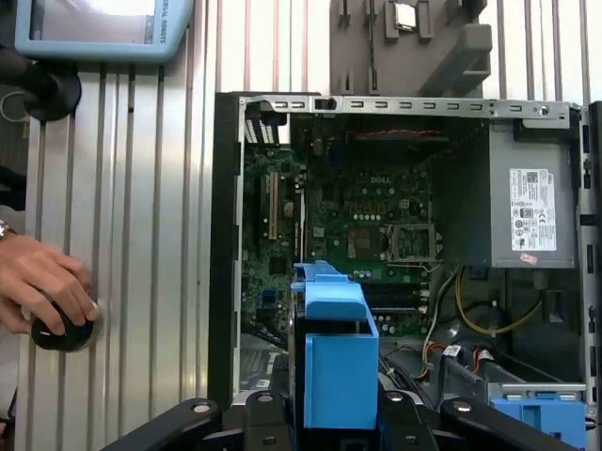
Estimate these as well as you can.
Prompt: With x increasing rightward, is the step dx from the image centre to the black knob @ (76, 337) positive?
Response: no

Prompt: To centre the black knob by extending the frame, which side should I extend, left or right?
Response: left

